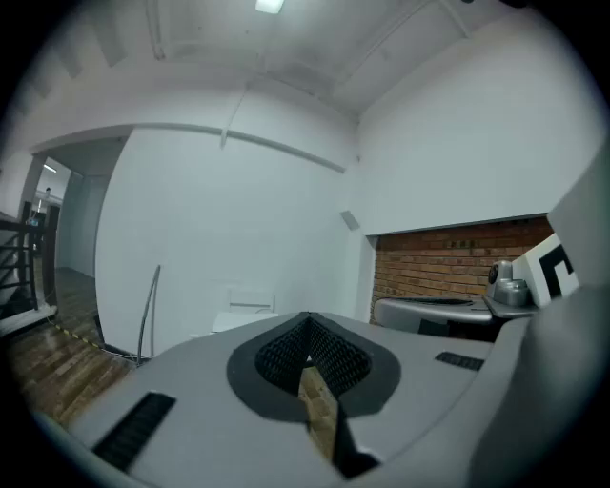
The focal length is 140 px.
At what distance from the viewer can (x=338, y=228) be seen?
139.9 cm

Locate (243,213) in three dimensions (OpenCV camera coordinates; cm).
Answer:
(-49.0, -23.6, 105.7)

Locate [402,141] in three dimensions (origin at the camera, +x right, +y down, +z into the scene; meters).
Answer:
(0.887, -0.948, 1.012)

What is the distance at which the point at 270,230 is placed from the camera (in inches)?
44.68

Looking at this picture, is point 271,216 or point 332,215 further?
point 332,215

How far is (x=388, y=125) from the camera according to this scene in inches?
44.88

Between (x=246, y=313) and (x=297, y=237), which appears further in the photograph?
(x=297, y=237)

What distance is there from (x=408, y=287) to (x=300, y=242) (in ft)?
3.24

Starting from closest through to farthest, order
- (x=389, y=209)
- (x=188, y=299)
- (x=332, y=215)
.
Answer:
(x=188, y=299)
(x=389, y=209)
(x=332, y=215)

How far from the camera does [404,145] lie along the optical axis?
3.270ft

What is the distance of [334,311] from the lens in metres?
1.35

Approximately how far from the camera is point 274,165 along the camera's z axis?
116.0 centimetres

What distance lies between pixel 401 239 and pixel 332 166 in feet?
3.28

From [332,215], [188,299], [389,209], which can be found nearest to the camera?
[188,299]

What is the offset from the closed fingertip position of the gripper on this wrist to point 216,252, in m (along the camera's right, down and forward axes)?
(-0.676, 0.006, 0.862)

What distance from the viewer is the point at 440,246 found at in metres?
0.83

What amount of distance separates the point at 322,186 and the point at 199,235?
3.786 feet

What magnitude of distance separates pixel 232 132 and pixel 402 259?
1844 millimetres

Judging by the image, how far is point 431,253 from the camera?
0.90m

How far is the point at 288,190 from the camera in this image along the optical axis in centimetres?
120.5

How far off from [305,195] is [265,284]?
2.766 feet

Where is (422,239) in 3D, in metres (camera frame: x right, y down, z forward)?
(0.935, -0.036, 0.975)

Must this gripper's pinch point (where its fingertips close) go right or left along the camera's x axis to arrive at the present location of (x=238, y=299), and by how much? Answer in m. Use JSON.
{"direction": "left", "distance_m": 0.520}

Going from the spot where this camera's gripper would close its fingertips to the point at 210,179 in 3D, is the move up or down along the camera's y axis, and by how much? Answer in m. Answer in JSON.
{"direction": "up", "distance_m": 0.561}

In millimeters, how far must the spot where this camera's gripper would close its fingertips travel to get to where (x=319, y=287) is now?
1237

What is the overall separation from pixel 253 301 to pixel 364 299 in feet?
3.38

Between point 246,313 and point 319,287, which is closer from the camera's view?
point 246,313
